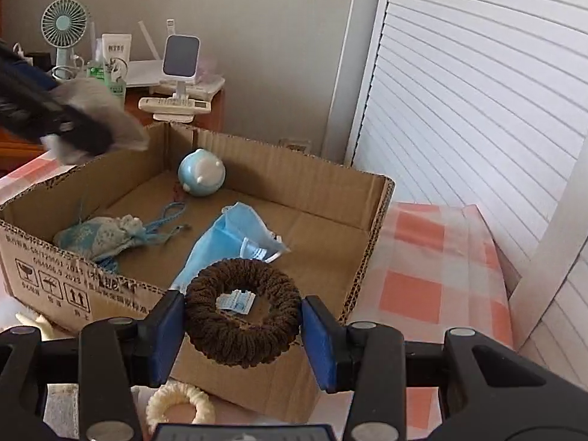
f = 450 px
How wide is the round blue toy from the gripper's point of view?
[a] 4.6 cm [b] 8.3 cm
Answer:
a
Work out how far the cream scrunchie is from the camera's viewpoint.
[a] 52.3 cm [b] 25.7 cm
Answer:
b
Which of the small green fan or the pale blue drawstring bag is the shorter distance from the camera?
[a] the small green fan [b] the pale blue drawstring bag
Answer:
b
